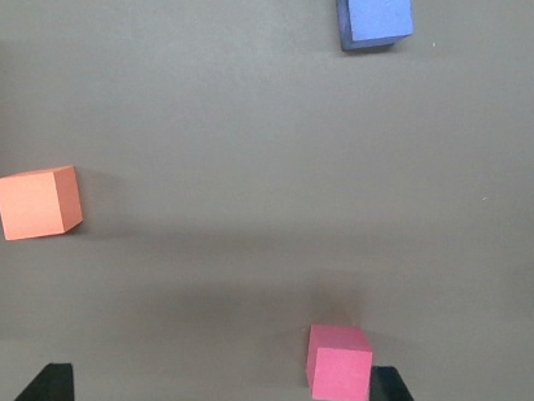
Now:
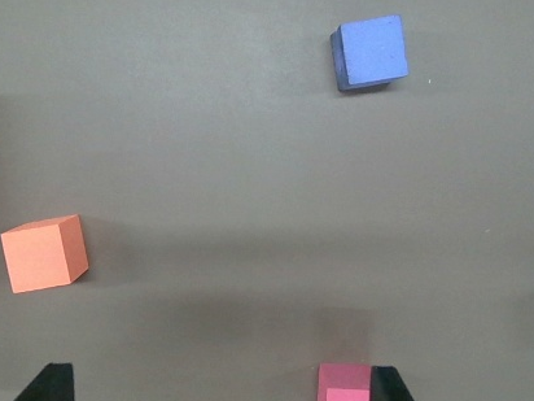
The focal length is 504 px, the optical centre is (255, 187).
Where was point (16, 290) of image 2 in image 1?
[8, 237]
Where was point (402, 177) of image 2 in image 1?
[402, 140]
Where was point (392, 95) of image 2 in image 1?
[395, 56]
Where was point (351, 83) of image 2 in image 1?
[355, 40]
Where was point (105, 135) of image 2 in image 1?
[103, 86]
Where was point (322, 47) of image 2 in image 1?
[326, 4]
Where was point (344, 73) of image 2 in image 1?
[348, 30]
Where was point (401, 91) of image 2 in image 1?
[404, 53]
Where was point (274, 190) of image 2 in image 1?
[272, 148]
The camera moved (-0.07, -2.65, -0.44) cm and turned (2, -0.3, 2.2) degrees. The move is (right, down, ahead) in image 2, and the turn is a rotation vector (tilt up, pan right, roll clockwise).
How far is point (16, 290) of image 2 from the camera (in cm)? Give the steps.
Same point in image 1: (8, 237)
Lens distortion: small
With the camera's turn undone = (8, 237) rotated by (-2, 0.3, -2.2) degrees = (13, 264)
Shift in y = 264 - 290 = -26 px
Pixels from centre = 264 - 187 = 77 px
Depth = (focal length * move down - pixels from centre * move ahead) / shift = (504 * (-2.65) - 77 * (-0.44)) / (-26) = (-1335.6 - (-33.88)) / (-26) = -1301.72 / (-26) = 50.1 cm
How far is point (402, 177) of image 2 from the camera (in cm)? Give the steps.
Same point in image 1: (402, 140)
Lens distortion: small
With the camera's turn undone = (402, 140) rotated by (-2, 0.3, -2.2) degrees = (403, 152)
Shift in y = 152 - 177 = -25 px
Pixels from centre = 152 - 187 = -35 px
Depth = (focal length * move down - pixels from centre * move ahead) / shift = (504 * (-2.65) - (-35) * (-0.44)) / (-25) = (-1335.6 - 15.4) / (-25) = -1351 / (-25) = 54.0 cm
